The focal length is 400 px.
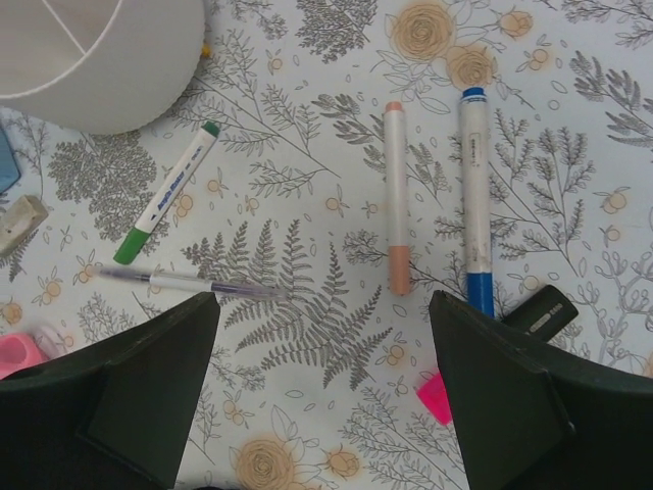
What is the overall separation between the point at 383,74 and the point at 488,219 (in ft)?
0.39

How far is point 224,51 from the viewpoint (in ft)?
0.94

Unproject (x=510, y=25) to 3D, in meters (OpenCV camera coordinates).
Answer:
(0.116, -0.142, 0.250)

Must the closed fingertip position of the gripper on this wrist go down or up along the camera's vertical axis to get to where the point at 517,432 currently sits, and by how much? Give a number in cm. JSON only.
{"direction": "down", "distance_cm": 1.8}

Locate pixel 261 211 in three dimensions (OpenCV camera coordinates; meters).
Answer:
(-0.045, -0.026, 0.280)

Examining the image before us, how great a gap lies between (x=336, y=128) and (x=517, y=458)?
22.9 cm

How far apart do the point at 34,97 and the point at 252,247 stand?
14.8cm

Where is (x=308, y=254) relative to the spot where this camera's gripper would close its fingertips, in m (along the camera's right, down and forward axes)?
(-0.011, -0.016, 0.124)

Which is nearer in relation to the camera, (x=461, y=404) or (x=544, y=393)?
(x=544, y=393)

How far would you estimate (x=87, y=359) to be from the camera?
0.08m

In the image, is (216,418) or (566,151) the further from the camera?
(216,418)

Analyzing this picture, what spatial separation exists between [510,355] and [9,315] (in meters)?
0.38

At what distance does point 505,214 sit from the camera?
24.9cm

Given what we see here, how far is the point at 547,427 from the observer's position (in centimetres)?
7.0

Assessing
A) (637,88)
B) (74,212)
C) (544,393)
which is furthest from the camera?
(74,212)

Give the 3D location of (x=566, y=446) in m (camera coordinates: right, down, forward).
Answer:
(0.039, 0.032, 0.065)

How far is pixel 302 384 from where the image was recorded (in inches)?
10.70

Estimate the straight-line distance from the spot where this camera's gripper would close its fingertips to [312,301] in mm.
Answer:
124

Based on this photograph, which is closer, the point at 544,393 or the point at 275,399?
the point at 544,393

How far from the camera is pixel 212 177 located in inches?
11.32

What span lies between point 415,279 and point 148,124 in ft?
0.70

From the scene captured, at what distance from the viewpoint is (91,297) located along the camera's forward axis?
306 mm

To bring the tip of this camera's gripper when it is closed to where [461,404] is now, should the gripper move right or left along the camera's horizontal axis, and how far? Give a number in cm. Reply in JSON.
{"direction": "right", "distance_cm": 4.1}

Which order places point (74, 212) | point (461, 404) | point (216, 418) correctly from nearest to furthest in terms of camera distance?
point (461, 404)
point (216, 418)
point (74, 212)

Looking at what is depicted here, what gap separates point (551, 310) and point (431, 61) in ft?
0.56

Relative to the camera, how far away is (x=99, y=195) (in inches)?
12.05

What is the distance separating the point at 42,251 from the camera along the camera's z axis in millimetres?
315
